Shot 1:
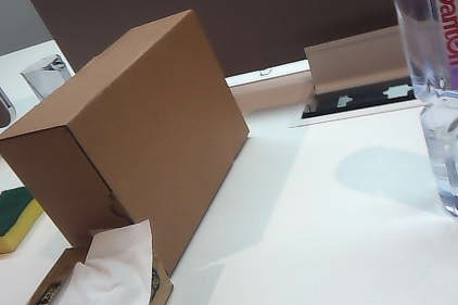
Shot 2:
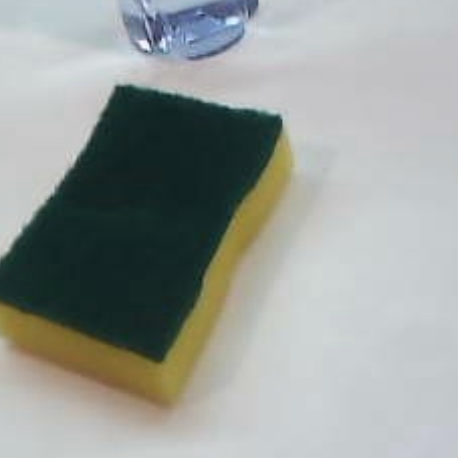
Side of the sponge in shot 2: left.
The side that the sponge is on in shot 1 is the left.
